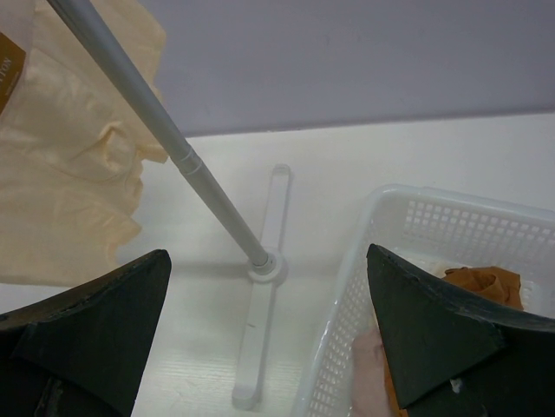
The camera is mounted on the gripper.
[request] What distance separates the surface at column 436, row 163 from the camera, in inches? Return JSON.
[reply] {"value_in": 22.0}
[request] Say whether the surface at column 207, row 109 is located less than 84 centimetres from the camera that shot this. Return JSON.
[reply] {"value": true}
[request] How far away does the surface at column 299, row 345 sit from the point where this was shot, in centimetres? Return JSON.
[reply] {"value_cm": 45.5}
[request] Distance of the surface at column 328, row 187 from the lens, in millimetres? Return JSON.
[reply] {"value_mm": 580}
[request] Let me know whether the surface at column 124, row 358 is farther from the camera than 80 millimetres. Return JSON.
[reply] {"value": true}
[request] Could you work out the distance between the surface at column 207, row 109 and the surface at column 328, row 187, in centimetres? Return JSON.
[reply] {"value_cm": 28.1}
